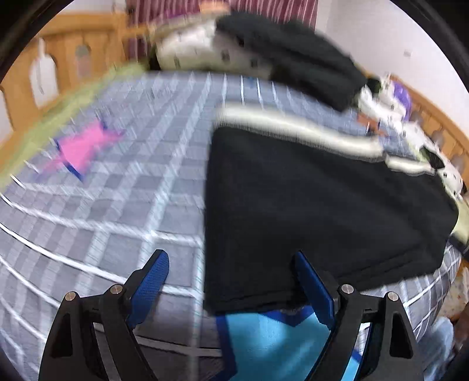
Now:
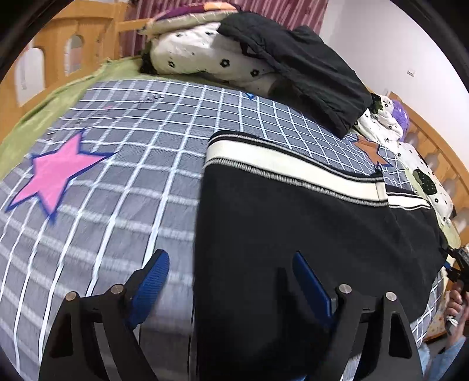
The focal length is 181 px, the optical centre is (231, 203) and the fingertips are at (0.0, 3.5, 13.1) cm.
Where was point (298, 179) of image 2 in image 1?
[294, 137]
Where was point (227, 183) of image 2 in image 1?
[232, 139]
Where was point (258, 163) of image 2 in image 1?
[257, 125]
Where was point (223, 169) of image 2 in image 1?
[229, 130]
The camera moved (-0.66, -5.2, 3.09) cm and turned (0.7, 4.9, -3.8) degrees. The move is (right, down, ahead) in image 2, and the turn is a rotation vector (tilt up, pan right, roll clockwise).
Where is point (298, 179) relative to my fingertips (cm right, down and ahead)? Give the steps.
Same point in image 1: (294, 137)
Lens distortion: too large to triangulate
Depth by eye ≈ 18.9 cm
Right of the camera ≈ 7.4 cm
Down from the camera ≈ -2.7 cm
Offset = (right, down, depth) - fingertips = (7.4, -2.7, 18.9) - (0.0, 3.5, 13.1) = (7.4, -6.2, 5.8) cm
Would the fingertips close on that exact spot? no
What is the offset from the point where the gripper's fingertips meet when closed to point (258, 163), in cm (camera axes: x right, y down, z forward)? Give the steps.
Same point in image 1: (257, 125)
Lens distortion: too large to triangulate
Depth by eye ≈ 18.3 cm
Right of the camera ≈ 2.8 cm
Down from the camera ≈ -4.2 cm
Offset = (right, down, depth) - fingertips = (2.8, -4.2, 18.3) - (0.0, 3.5, 13.1) = (2.8, -7.7, 5.2) cm
Would the fingertips close on that exact spot? no
